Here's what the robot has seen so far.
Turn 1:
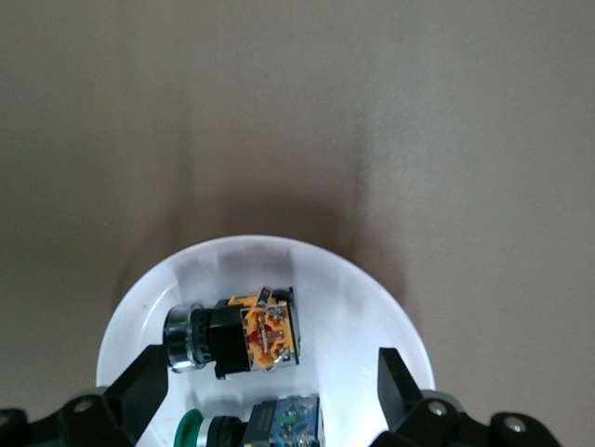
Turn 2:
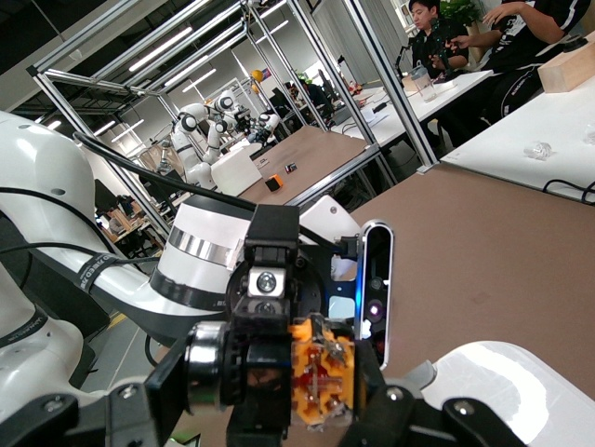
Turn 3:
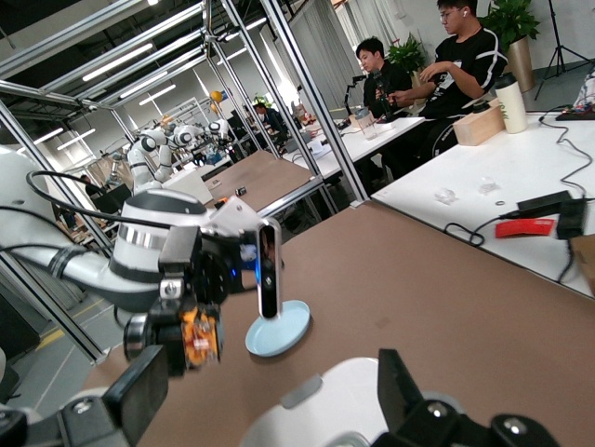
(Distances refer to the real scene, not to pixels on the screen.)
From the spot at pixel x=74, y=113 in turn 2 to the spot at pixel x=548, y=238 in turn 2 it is 187.6 centimetres.
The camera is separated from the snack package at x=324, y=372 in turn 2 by 13.2 centimetres.
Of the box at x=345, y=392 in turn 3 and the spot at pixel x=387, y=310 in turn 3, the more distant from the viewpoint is the spot at pixel x=387, y=310 in turn 3.
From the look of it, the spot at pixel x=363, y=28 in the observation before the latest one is 107.5 centimetres from the camera.
